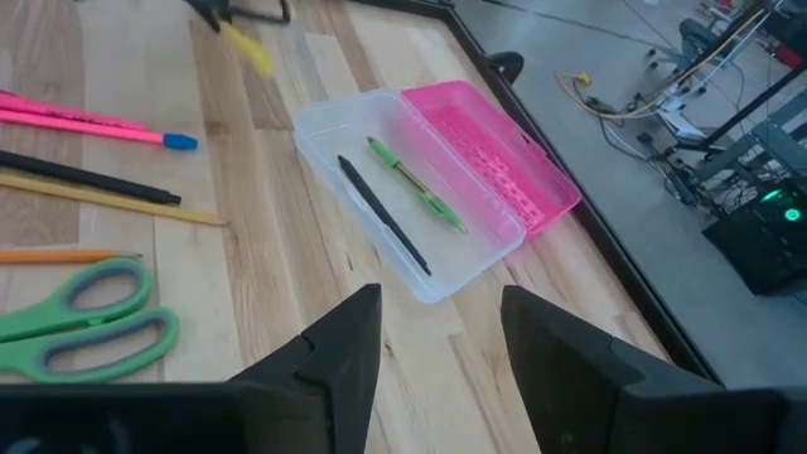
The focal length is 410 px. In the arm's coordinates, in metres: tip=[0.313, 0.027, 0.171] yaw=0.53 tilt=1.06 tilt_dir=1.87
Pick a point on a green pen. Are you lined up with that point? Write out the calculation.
Green pen: pixel (435, 203)
Going straight down, the gripper lands at: (302, 435)
Error right in the picture ≈ 0.092 m
Error up in the picture ≈ 0.209 m
Picture right, in the arm's axes = (cos(yaw), sin(yaw)) = (cos(0.53), sin(0.53)) = (0.863, 0.506)
Picture up, in the arm's axes = (-sin(yaw), cos(yaw)) = (-0.506, 0.863)
Move = error right · picture right + error up · picture up = 0.092 · (0.863, 0.506) + 0.209 · (-0.506, 0.863) = (-0.026, 0.227) m
Goal = tip + move = (0.313, 0.027) + (-0.026, 0.227) = (0.287, 0.254) m
Length of the move = √((-0.026)² + 0.227²) = 0.228 m
Lined up (within 0.02 m)? 0.228 ≥ 0.02, so no
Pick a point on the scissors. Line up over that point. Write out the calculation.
Scissors: pixel (32, 339)
Going straight down, the gripper lands at: (302, 435)
Error right in the picture ≈ -0.154 m
Error up in the picture ≈ 0.034 m
Picture right, in the arm's axes = (cos(yaw), sin(yaw)) = (cos(0.53), sin(0.53)) = (0.863, 0.506)
Picture up, in the arm's axes = (-sin(yaw), cos(yaw)) = (-0.506, 0.863)
Move = error right · picture right + error up · picture up = -0.154 · (0.863, 0.506) + 0.034 · (-0.506, 0.863) = (-0.150, -0.049) m
Goal = tip + move = (0.313, 0.027) + (-0.150, -0.049) = (0.163, -0.022) m
Length of the move = √((-0.150)² + (-0.049)²) = 0.158 m
Lined up to begin with (within 0.02 m)? 0.158 ≥ 0.02, so no
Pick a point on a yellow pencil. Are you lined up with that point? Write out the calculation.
Yellow pencil: pixel (23, 183)
Going straight down, the gripper lands at: (302, 435)
Error right in the picture ≈ -0.209 m
Error up in the picture ≈ 0.136 m
Picture right, in the arm's axes = (cos(yaw), sin(yaw)) = (cos(0.53), sin(0.53)) = (0.863, 0.506)
Picture up, in the arm's axes = (-sin(yaw), cos(yaw)) = (-0.506, 0.863)
Move = error right · picture right + error up · picture up = -0.209 · (0.863, 0.506) + 0.136 · (-0.506, 0.863) = (-0.249, 0.012) m
Goal = tip + move = (0.313, 0.027) + (-0.249, 0.012) = (0.064, 0.039) m
Length of the move = √((-0.249)² + 0.012²) = 0.249 m
Lined up (within 0.02 m)? 0.249 ≥ 0.02, so no
